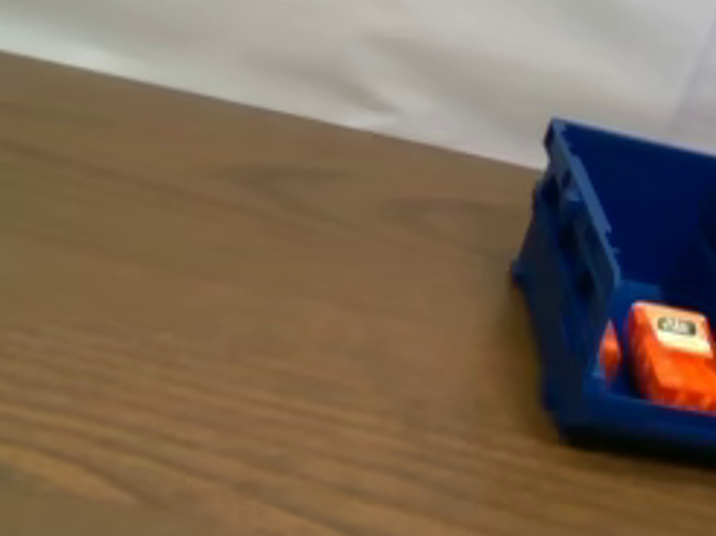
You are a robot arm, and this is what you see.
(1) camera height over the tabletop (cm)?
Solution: 24.5cm
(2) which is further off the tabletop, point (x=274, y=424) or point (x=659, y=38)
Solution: point (x=659, y=38)
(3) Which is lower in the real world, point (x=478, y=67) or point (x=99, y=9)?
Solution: point (x=99, y=9)
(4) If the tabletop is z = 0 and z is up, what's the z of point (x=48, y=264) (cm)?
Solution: 0.0cm
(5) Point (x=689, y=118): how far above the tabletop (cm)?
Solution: 6.1cm
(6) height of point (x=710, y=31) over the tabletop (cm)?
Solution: 11.6cm
